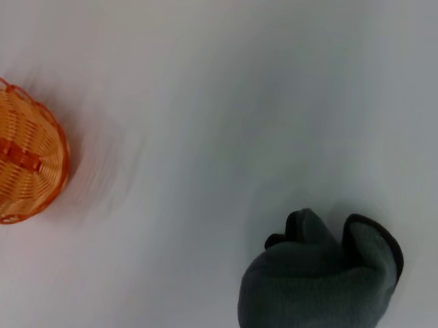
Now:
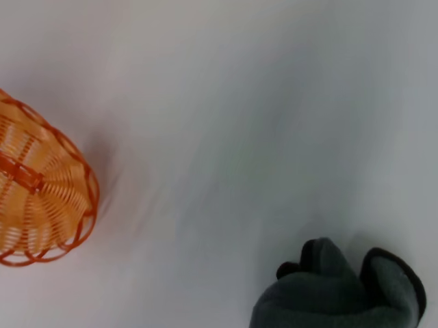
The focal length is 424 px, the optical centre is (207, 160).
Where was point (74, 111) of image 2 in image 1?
[62, 103]
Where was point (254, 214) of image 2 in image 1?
[240, 190]
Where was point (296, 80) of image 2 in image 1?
[273, 60]
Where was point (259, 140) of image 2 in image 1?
[241, 120]
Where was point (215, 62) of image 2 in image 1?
[194, 47]
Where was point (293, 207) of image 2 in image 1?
[277, 182]
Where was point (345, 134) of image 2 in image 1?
[322, 109]
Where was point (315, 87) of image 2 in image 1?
[292, 66]
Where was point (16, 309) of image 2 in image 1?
[20, 295]
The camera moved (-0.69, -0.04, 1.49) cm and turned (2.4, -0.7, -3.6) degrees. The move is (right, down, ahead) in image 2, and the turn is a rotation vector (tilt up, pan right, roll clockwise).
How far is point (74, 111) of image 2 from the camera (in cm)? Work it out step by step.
In image 1: (62, 103)
Lens distortion: small
Corrected for the turn = (62, 103) rotated by (-2.4, 0.7, 3.6) degrees = (72, 112)
Disparity in x = 72 - 74 = -2 px, too small to triangulate
Depth by eye ≈ 33.3 cm
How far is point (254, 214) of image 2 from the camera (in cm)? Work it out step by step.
In image 1: (240, 190)
Lens distortion: small
Corrected for the turn = (240, 190) rotated by (-2.4, 0.7, 3.6) degrees = (243, 210)
Disparity in x = 243 - 254 = -11 px
Pixels from centre = 243 - 207 = 36 px
Depth = (focal length × move right - pixels from centre × move ahead) / disparity = (424 × (-0.69) - 36 × 1.49) / (-11) = (-292.56 - 53.64) / (-11) = -346.2 / (-11) = 31.5 cm
